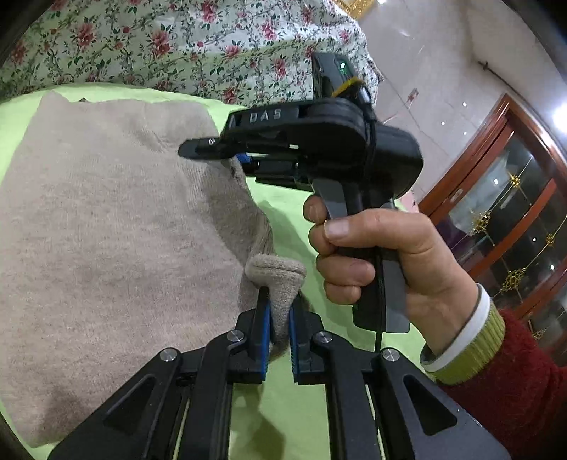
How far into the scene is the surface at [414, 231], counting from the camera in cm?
11.0 cm

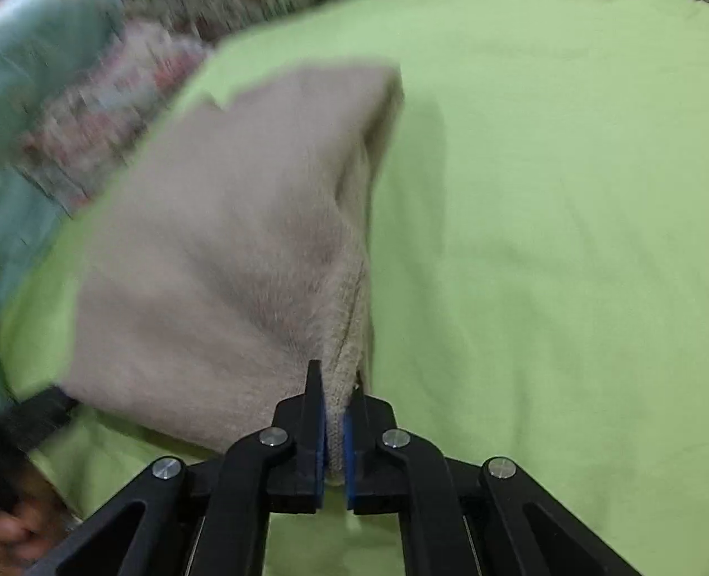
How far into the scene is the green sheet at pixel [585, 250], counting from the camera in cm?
14.0 cm

